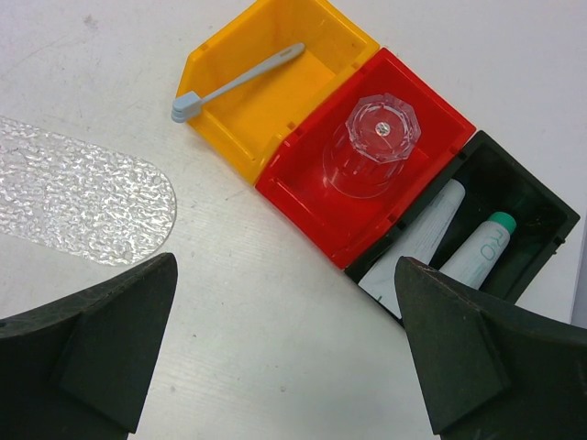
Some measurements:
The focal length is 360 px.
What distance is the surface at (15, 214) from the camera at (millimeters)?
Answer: 374
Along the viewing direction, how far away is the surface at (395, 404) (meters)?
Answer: 0.358
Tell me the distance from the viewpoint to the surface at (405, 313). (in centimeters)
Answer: 13.5
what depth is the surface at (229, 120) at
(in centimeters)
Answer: 40.5
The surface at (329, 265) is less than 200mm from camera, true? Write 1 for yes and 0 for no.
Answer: 0
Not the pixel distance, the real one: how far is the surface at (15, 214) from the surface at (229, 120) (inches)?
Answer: 9.7
